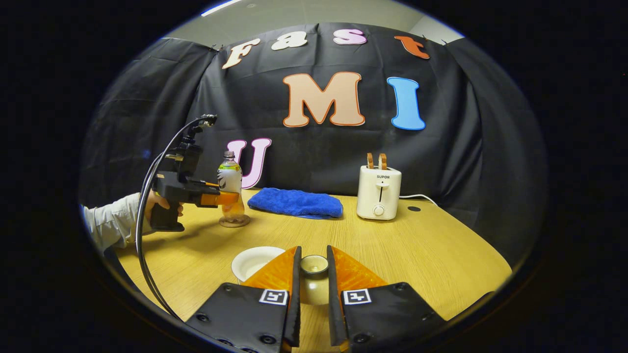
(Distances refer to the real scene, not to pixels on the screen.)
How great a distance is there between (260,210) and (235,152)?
0.56 m

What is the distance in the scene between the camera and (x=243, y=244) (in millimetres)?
303

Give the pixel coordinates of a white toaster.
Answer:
(378,192)

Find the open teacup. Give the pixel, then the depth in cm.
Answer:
(256, 261), 18.0 cm

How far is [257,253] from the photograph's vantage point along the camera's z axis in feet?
0.62

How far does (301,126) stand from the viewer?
0.75 metres

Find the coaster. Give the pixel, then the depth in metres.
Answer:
[235,224], 0.390 metres

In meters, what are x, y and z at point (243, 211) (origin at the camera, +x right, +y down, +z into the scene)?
(-0.210, 0.103, 0.423)

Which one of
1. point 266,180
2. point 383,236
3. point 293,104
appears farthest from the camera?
point 266,180

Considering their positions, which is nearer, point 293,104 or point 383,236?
point 383,236

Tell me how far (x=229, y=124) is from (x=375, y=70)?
0.94 m

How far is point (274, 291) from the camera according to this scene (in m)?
0.06

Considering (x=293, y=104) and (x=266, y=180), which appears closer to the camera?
(x=293, y=104)

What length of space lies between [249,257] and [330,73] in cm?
90.9

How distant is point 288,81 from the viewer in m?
0.70

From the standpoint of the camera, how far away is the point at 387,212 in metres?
0.43

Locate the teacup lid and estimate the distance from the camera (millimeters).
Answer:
(314,276), 104 millimeters

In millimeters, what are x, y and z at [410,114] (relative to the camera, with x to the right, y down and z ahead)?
(439, -344, 554)

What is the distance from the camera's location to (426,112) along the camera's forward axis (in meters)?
0.52

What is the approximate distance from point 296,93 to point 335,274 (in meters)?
0.87

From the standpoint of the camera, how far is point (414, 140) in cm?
58.2

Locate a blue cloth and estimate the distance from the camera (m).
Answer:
(296, 203), 0.548 m
